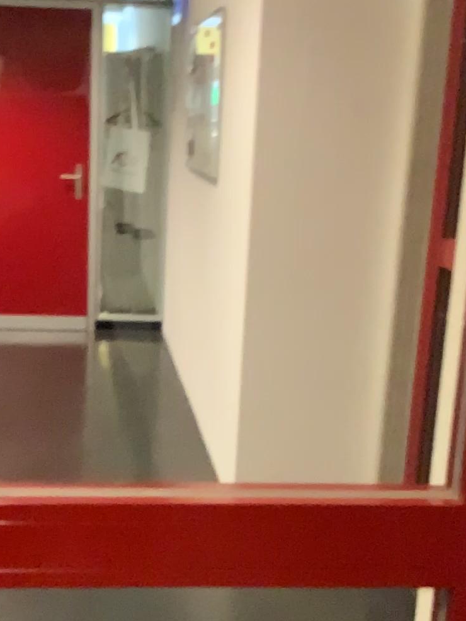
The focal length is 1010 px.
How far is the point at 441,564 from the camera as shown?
40.6 inches

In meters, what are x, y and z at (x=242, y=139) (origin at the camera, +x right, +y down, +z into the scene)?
(0.04, -0.64, 3.87)

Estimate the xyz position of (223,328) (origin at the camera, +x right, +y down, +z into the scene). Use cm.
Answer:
(-4, 7, 411)

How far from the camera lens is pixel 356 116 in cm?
366

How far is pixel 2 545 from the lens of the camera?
3.13 ft

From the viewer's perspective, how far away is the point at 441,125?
349 centimetres

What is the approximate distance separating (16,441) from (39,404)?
96 mm

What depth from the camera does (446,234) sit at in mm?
3503

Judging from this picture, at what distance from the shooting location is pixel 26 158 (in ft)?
6.33

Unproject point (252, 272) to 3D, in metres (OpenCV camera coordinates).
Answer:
(0.07, -0.14, 3.71)

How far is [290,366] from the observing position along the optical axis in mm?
3782

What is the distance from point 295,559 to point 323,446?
113 inches

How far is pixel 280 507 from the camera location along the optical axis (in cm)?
100

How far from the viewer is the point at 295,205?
3673 mm
